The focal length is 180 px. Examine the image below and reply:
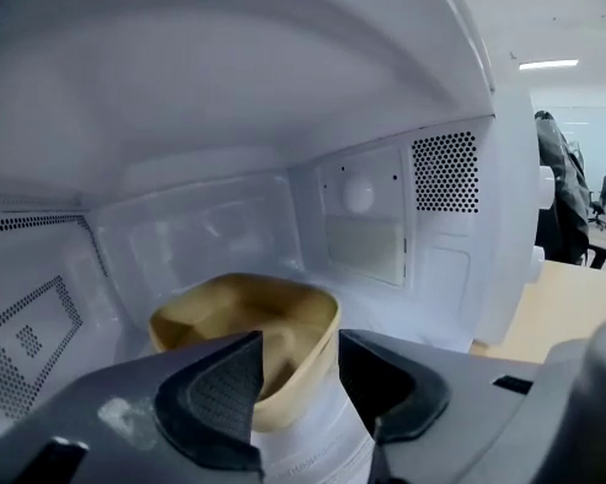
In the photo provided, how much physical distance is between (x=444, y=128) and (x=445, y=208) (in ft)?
0.19

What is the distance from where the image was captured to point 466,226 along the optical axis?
0.356 ft

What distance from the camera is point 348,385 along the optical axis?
79 millimetres

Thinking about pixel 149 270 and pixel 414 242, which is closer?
pixel 414 242

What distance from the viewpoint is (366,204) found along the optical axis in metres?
0.18

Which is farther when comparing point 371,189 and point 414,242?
point 371,189

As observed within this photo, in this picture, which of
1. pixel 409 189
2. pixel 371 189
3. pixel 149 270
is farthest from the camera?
pixel 149 270

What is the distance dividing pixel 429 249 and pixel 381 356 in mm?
113

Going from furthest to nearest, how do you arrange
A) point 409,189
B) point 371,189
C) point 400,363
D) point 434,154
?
1. point 371,189
2. point 409,189
3. point 434,154
4. point 400,363

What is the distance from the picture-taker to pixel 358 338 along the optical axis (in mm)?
77

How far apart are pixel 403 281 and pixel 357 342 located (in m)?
0.12

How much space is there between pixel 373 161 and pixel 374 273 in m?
0.11

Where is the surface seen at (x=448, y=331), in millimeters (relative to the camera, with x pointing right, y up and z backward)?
(129, -79, -132)

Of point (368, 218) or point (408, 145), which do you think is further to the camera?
point (368, 218)

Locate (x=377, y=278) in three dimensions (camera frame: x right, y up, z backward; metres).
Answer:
(0.080, -0.039, -0.190)

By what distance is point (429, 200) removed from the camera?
0.426ft

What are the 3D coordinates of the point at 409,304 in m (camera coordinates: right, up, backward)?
(0.104, -0.060, -0.162)

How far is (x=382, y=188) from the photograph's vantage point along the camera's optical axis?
0.16m

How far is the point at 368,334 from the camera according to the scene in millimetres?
79

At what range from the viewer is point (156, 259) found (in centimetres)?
20.9

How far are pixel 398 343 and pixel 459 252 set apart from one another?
0.324 ft

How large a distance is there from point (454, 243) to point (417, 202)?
0.142 feet

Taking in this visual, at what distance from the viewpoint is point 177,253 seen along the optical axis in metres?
0.22
